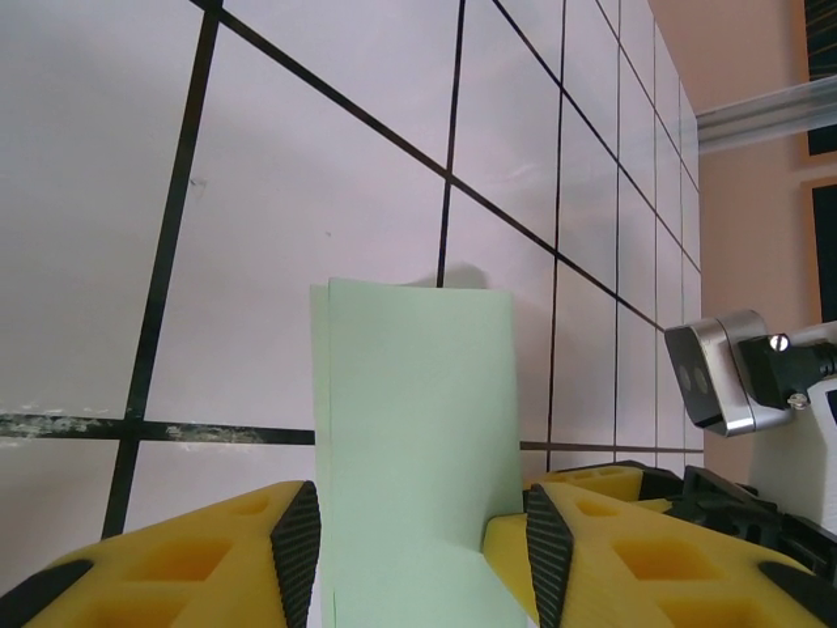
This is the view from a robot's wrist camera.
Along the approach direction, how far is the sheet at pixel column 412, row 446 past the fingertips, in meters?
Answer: 0.067 m
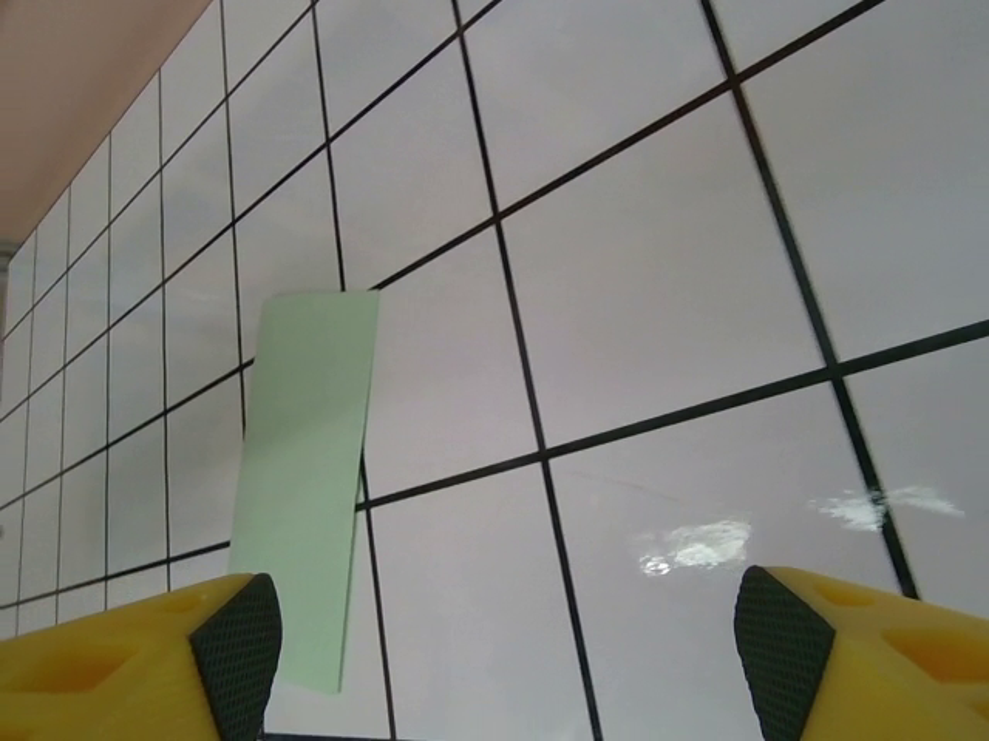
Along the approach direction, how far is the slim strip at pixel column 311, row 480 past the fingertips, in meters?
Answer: 0.185 m
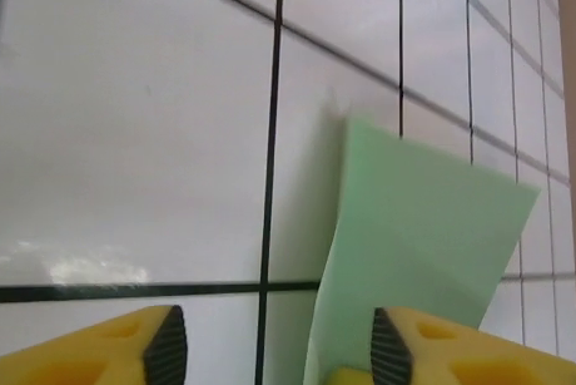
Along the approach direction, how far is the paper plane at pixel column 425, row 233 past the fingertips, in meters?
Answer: 0.099 m
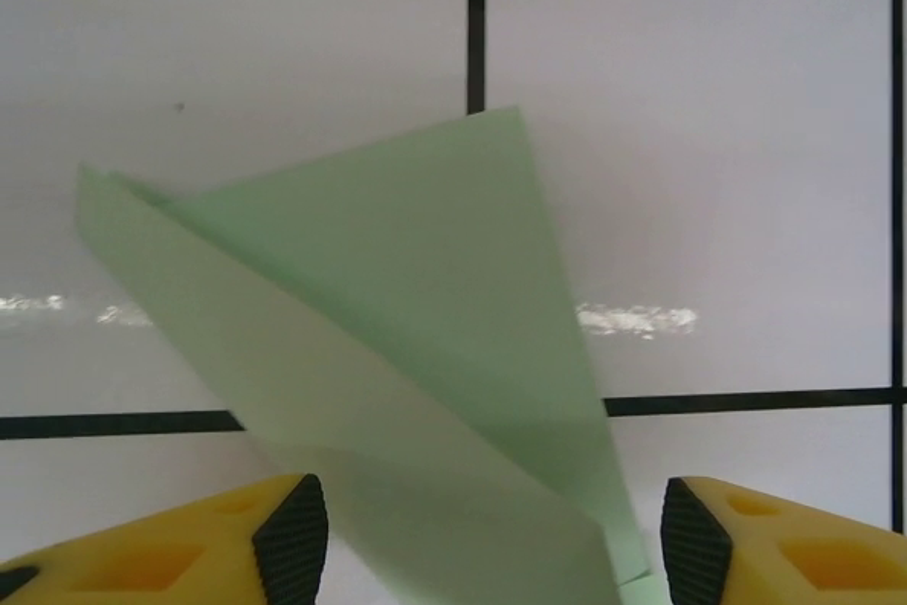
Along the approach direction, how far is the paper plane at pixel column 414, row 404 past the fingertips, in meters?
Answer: 0.024 m
